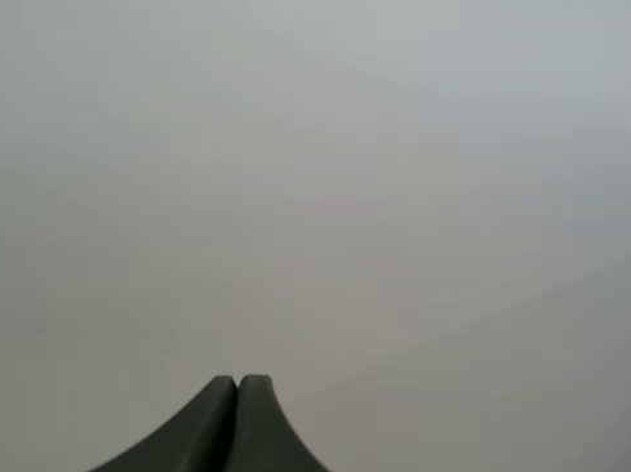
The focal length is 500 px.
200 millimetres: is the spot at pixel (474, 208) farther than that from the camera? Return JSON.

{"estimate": true}

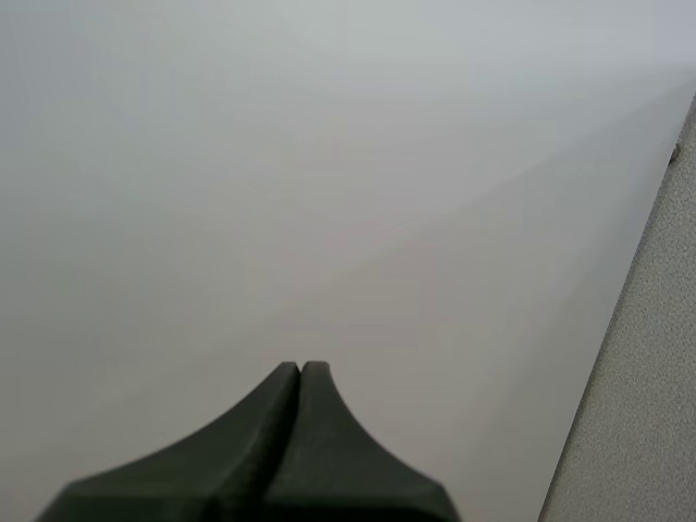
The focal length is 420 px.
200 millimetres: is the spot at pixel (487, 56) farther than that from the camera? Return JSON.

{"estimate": true}

